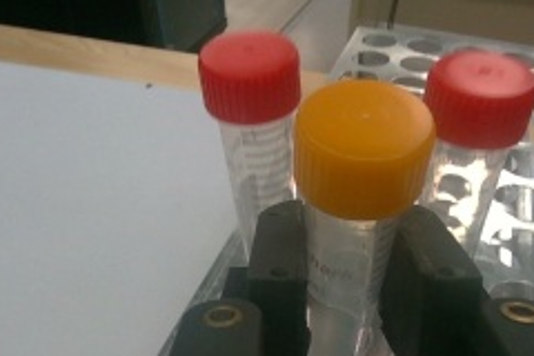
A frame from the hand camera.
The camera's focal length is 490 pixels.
> If the orange-capped tube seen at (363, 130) tows the red cap seen at (248, 61) behind it, which way is the pair heading in the image, right or left?
right
> Pulling the orange-capped tube toward the side edge of the photo it's farthest from: right or left?
left
> If the photo were a map with north at the top, would the red cap seen at (248, 61) be north of the orange-capped tube?
yes
> Stretching a string straight from the camera to each, which of the orange-capped tube or the red cap seen at (248, 61) needs more string?
the red cap
> If a function returns true when its first argument is farther from the camera, does `check(the red cap seen at (248, 61), the orange-capped tube)` return true?
yes
> If the photo is revealed on screen with a downward wipe, which of the red cap seen at (248, 61) or the orange-capped tube shows up first?
the red cap
